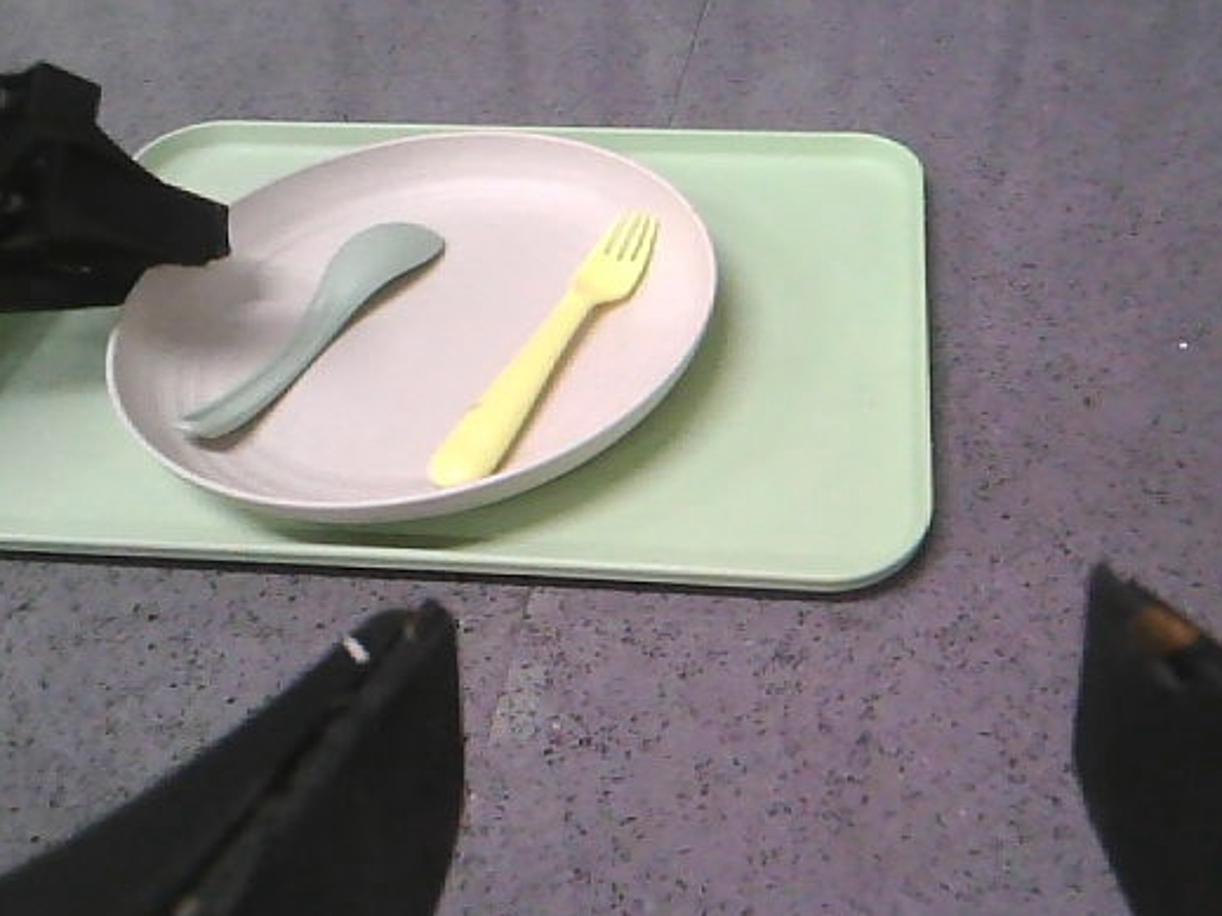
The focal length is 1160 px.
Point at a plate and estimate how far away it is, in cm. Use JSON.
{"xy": [519, 203], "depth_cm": 52.4}
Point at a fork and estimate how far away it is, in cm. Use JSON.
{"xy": [613, 269], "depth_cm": 49.0}
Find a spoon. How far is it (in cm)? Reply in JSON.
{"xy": [394, 250], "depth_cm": 48.6}
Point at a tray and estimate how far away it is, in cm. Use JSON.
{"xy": [775, 474], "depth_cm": 40.5}
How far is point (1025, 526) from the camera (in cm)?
38.7
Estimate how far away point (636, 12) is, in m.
0.692
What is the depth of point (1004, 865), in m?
0.303
